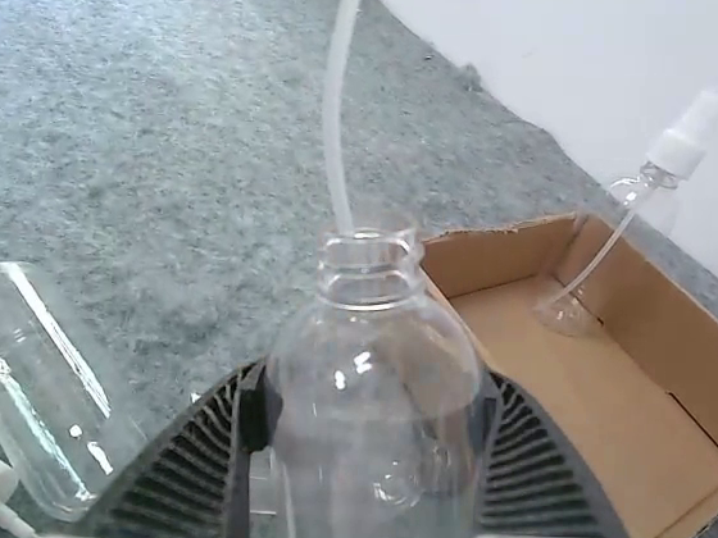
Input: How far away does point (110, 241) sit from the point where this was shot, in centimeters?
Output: 28.4 centimetres, roughly.
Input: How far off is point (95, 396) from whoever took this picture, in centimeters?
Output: I'd estimate 22.7 centimetres.
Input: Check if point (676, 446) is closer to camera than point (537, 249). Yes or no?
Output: yes
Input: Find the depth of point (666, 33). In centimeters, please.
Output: Maybe 42.9 centimetres.
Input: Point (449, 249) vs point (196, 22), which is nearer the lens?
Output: Point (449, 249) is the nearer one.
